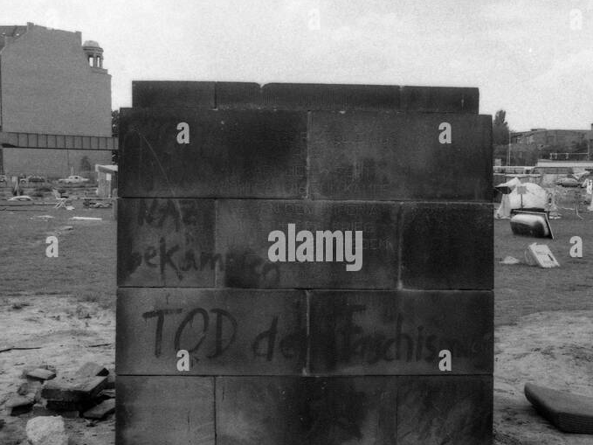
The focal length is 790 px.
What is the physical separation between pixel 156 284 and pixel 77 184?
2709 inches

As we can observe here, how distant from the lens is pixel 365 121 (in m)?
5.22

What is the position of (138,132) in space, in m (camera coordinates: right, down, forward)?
(-1.01, -0.57, 5.16)

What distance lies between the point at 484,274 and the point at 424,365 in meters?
0.72

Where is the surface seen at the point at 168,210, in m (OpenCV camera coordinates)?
(-0.82, -0.08, 5.14)

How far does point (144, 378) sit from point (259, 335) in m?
0.81

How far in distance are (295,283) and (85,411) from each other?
2.22 meters

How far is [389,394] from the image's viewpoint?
518cm

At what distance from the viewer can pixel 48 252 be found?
19.2 metres

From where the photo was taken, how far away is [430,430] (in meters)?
5.20

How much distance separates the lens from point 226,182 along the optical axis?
517 cm

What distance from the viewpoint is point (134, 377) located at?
202 inches

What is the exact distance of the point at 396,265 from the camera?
17.0 ft

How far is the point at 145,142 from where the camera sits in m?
5.16

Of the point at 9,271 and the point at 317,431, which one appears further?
the point at 9,271

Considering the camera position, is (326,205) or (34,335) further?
(34,335)

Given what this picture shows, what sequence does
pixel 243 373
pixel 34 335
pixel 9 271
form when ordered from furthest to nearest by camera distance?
1. pixel 9 271
2. pixel 34 335
3. pixel 243 373

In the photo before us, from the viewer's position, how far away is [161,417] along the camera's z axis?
5.13 m

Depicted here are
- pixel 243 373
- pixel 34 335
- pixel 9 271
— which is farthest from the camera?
pixel 9 271

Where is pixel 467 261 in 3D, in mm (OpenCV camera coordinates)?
(1141, 262, 5224)

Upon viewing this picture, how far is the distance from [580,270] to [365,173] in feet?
41.5

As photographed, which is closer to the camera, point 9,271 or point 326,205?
point 326,205

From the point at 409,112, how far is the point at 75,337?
564 centimetres
